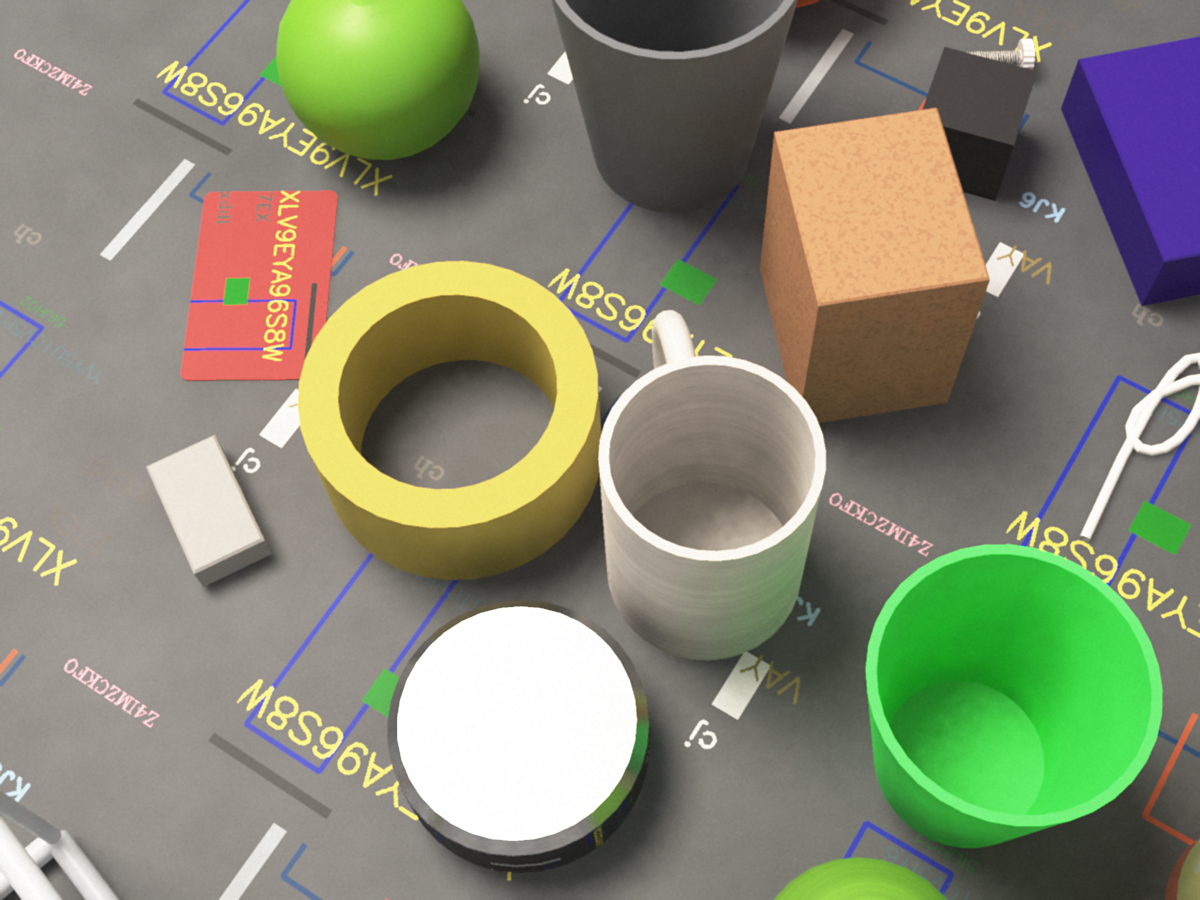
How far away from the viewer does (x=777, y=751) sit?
0.555m

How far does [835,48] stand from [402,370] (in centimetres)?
23.1

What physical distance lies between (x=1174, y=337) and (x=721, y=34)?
20.9 cm

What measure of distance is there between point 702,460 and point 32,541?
24.6 cm

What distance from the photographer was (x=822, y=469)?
0.497 meters

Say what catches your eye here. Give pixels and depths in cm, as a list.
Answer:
- mug (707, 491): 59.3 cm

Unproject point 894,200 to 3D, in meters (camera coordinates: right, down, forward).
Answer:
(0.098, -0.083, 0.544)

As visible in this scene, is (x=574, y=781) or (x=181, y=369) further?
(x=181, y=369)

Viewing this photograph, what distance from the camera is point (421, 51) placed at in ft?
2.001

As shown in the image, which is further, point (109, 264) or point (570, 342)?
point (109, 264)

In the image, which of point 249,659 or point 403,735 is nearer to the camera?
point 403,735

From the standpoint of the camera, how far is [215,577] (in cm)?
58.5

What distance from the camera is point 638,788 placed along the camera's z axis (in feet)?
1.760

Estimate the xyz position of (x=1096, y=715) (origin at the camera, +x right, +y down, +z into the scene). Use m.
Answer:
(0.154, 0.082, 0.506)

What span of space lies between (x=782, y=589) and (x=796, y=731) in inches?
2.22

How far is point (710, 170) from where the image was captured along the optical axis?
2.044ft

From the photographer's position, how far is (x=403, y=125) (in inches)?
24.45

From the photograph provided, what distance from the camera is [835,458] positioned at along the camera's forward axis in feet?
1.973
